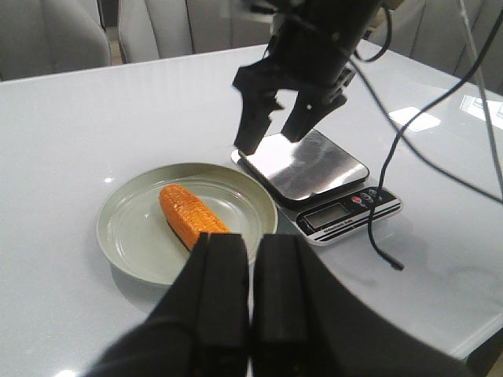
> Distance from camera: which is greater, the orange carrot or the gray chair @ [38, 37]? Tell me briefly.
Looks like the gray chair.
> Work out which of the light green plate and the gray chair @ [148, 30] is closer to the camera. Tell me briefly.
Going with the light green plate.
